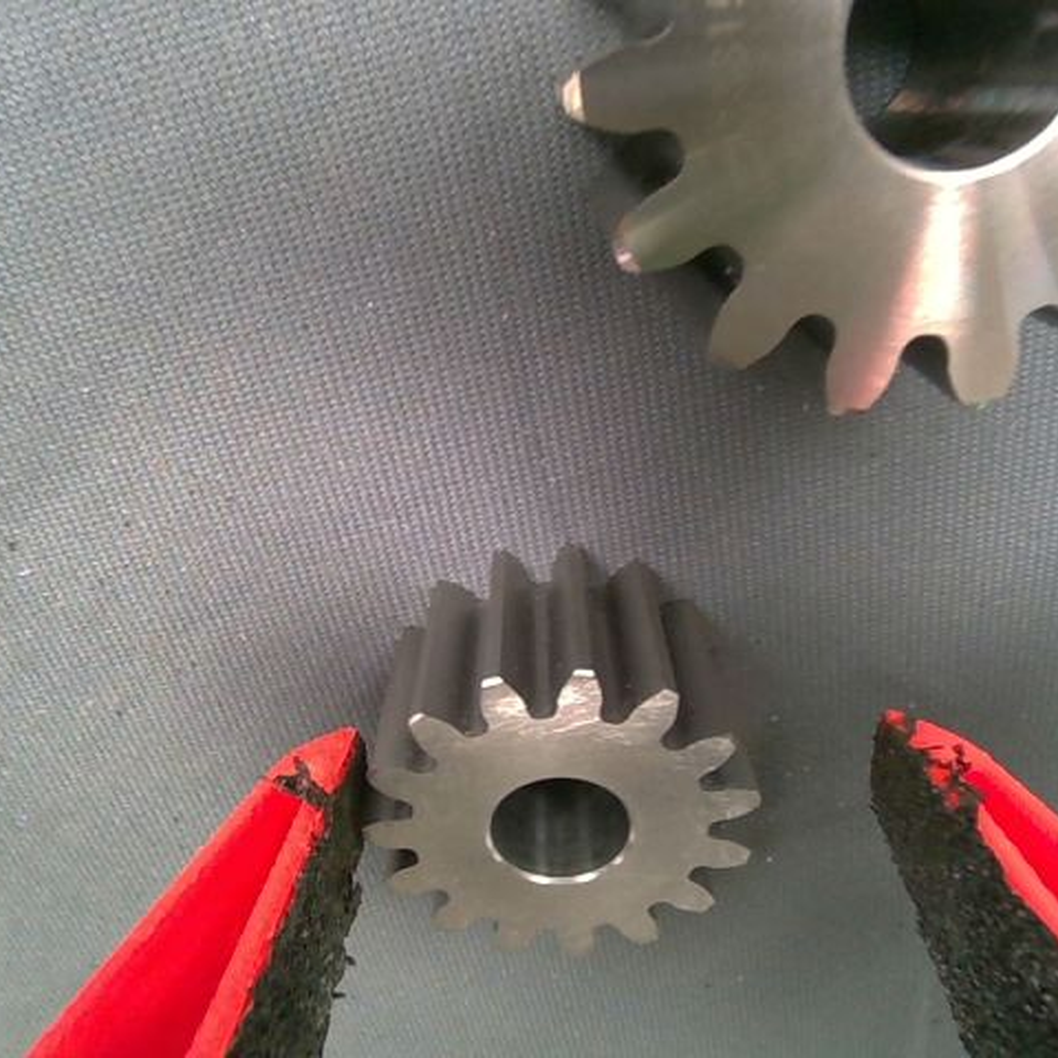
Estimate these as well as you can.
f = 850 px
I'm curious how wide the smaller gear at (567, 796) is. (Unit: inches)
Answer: 1.5
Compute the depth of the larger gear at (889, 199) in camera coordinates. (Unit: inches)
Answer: 2.3
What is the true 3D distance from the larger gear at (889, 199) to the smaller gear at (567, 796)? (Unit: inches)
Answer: 2.7
